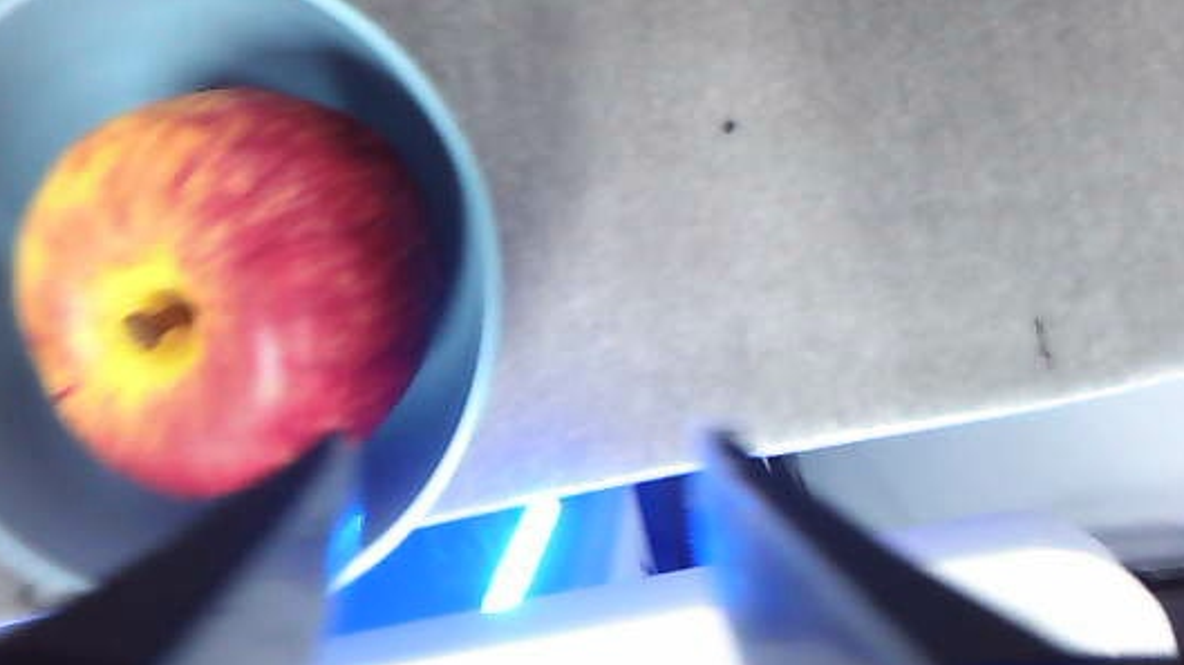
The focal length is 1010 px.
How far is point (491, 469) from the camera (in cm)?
11.5
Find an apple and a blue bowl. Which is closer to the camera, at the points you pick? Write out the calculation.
Apple: pixel (224, 272), depth ≈ 16.7 cm
Blue bowl: pixel (115, 32), depth ≈ 20.0 cm
Comparison: 16.7 < 20.0
Closer: apple
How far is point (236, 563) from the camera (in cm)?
8.2
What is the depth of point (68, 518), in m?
0.200
